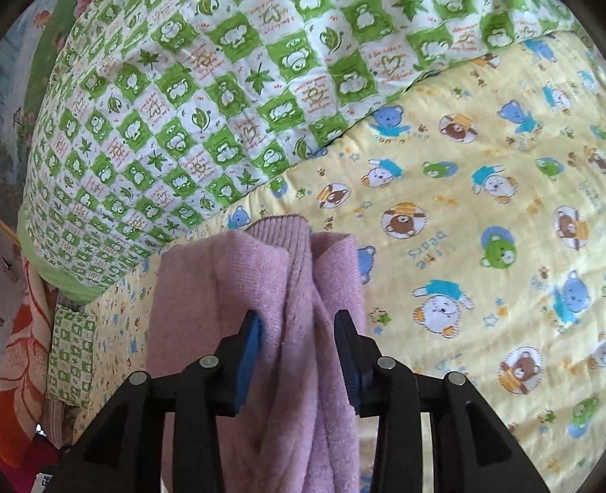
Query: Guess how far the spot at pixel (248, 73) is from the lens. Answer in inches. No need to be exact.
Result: 7
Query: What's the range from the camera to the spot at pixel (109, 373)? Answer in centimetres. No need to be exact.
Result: 40
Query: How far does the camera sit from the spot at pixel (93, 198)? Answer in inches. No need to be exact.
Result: 11
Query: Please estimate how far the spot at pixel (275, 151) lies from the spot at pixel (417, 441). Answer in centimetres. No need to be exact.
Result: 27
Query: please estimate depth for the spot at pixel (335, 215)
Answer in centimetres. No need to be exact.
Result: 21
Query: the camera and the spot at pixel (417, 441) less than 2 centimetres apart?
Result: No.
